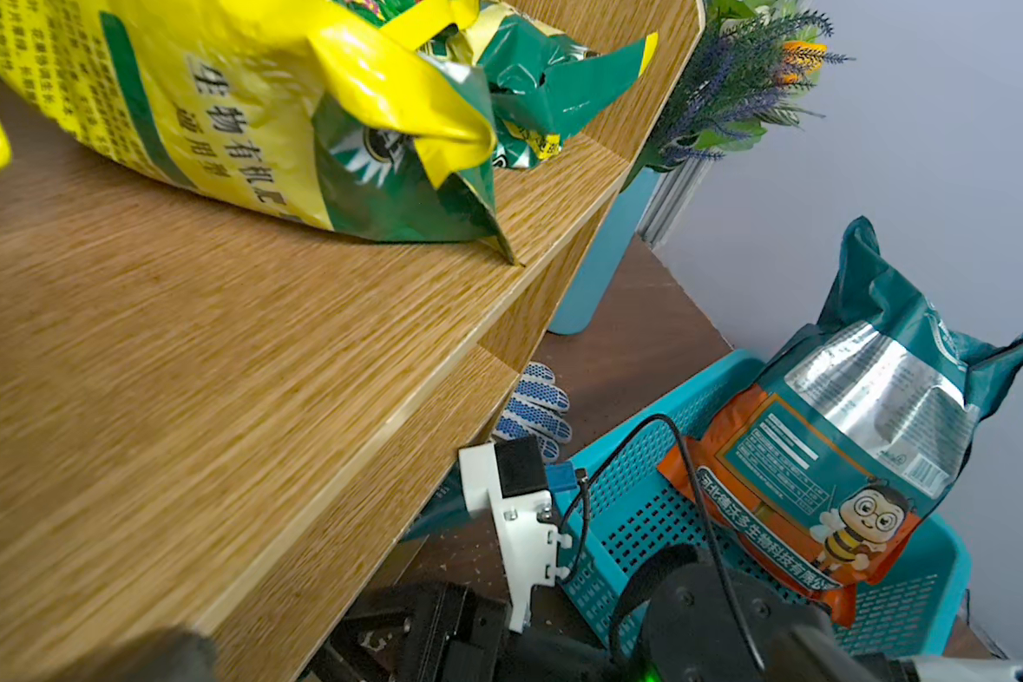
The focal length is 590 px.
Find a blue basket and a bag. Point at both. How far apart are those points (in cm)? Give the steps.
Blue basket: pixel (643, 517), depth ≈ 54.8 cm
Bag: pixel (834, 452), depth ≈ 44.5 cm
Gap across the image ≈ 14.0 cm
Depth gap = 54.8 - 44.5 = 10.3 cm
Distance = √(gap across the image² + depth gap²) = √(14.0² + 10.3²) = 17.4 cm
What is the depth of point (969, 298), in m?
0.655
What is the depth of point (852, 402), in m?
0.441
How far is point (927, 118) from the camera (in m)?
0.677
